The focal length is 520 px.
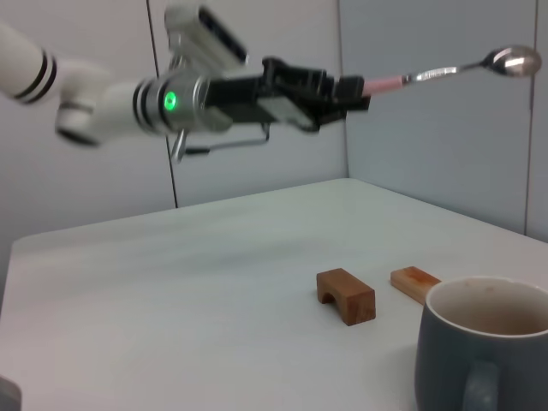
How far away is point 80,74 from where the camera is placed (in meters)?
0.554

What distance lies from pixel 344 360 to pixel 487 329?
0.384 feet

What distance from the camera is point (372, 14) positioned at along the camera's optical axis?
82.7 centimetres

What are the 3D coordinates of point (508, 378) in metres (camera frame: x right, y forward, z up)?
(0.120, 0.276, -0.091)

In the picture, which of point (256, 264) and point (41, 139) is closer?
point (256, 264)

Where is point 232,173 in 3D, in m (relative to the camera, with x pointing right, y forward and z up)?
(-0.085, 0.923, 0.059)

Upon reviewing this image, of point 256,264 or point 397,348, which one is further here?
point 256,264

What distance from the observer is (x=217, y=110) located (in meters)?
0.494

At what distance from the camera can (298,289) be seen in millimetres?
543

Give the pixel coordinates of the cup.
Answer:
[485,348]

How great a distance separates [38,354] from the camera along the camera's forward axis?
458 millimetres

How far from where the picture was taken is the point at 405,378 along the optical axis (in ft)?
1.269

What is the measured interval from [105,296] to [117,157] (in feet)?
1.134

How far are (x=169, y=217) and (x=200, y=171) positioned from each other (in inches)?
4.51

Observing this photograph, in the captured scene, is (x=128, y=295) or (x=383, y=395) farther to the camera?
(x=128, y=295)

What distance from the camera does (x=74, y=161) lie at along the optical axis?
828mm

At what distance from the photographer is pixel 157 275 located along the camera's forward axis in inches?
23.91

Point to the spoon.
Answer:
(444, 72)

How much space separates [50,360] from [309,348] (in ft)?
0.724
